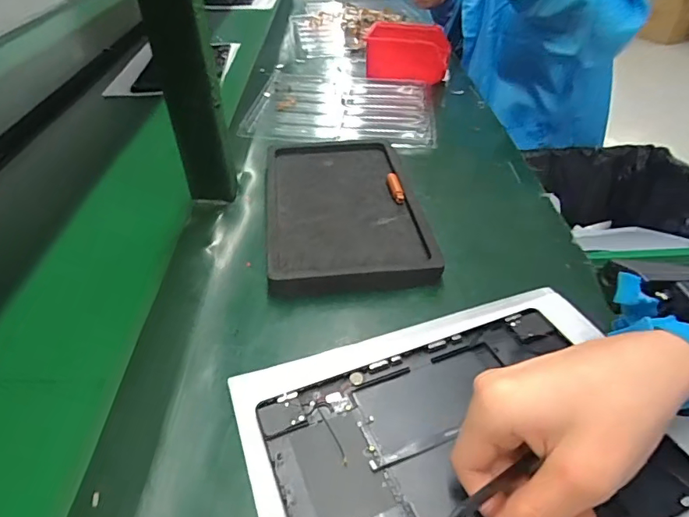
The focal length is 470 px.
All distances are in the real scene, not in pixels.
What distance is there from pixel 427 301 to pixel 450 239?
94mm

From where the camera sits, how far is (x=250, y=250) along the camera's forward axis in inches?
17.79

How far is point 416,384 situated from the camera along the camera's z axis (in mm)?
340

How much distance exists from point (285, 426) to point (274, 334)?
3.42 inches

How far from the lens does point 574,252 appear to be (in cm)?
45.1

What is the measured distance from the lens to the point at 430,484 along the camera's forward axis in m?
0.287

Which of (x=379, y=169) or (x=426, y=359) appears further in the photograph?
(x=379, y=169)

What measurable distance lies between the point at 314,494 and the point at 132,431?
12.9 centimetres

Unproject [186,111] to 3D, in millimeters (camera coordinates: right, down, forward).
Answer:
(-154, -143, 443)

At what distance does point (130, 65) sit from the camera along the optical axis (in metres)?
0.759

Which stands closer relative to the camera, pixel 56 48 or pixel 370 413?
pixel 370 413

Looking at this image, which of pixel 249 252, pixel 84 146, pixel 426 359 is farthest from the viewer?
pixel 84 146

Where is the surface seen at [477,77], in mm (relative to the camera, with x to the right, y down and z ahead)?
(252, -346, 893)

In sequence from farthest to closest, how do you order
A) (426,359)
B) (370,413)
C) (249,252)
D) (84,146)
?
1. (84,146)
2. (249,252)
3. (426,359)
4. (370,413)

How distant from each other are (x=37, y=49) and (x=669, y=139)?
245.2 cm

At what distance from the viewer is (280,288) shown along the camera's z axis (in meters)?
0.398

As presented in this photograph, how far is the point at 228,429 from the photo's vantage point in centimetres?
31.3

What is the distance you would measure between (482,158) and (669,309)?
33.9cm

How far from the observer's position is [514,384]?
0.252m

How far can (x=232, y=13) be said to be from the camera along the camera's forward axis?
1.208m

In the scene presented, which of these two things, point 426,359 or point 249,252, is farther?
point 249,252

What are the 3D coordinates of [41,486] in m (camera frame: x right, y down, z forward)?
(-0.268, 0.202, 0.405)

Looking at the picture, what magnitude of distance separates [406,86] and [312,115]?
0.186 meters
